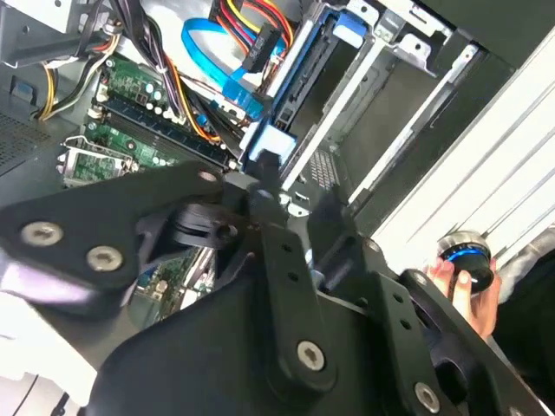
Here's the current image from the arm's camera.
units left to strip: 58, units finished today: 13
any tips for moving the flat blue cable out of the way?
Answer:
ease it aside gently without yanking or sharply bending it.
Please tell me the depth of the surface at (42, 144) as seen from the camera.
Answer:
12.8 inches
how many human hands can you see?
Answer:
just one
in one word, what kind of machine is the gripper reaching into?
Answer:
computer
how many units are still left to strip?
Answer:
there are 58 units left to strip.
